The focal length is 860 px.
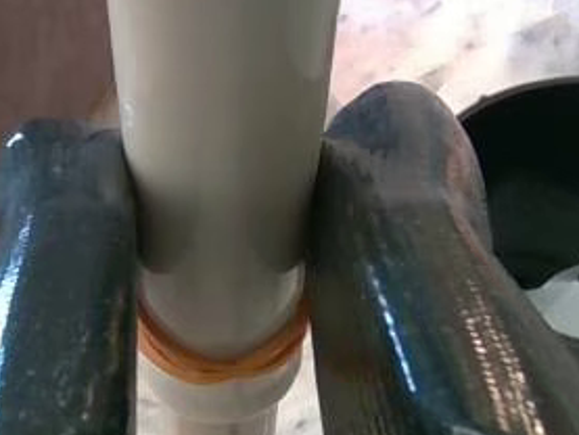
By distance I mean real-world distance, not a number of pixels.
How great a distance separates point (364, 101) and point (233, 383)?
0.128 feet

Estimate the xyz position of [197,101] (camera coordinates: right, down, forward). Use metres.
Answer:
(-0.008, -0.011, 0.077)

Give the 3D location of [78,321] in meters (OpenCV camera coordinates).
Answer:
(-0.016, 0.008, 0.063)

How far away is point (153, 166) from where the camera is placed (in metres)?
0.085

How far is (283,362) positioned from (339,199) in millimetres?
34

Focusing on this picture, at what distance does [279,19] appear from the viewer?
7.1 cm

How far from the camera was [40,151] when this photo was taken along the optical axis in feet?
0.279

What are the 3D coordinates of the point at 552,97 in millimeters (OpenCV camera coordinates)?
(238, -112, 816)

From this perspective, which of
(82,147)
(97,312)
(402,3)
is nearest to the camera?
(97,312)

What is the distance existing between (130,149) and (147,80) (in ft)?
0.038

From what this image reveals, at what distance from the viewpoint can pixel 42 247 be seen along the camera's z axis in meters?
0.069

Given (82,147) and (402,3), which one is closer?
(82,147)

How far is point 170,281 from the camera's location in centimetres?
9.8

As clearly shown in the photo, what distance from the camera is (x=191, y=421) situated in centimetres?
11.9

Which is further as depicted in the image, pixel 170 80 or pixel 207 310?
pixel 207 310

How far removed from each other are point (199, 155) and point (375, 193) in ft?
0.055

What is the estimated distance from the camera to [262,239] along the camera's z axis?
93 mm

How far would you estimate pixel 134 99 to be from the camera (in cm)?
8.2

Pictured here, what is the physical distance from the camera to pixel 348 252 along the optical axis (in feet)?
0.259

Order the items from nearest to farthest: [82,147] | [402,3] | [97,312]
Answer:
[97,312], [82,147], [402,3]

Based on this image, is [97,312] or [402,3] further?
[402,3]

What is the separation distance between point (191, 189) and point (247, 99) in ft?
0.044
